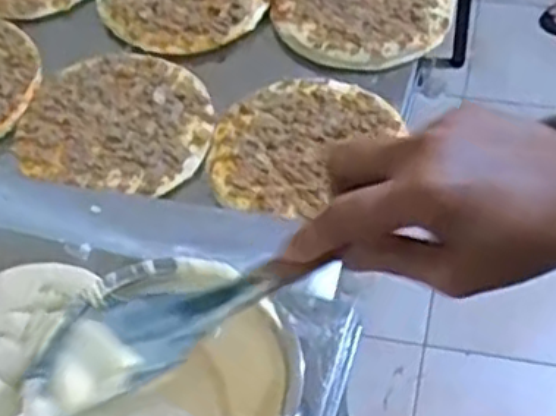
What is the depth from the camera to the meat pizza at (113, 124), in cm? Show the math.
Opposite edges: (17, 125), (215, 125)
True span across the view ≈ 21.3 cm
Apparent span = 215 - 17 = 198 px
Focal length ≈ 850 px
Depth = focal length · true span / apparent span = 850 · 21.3 / 198 = 91.4 cm
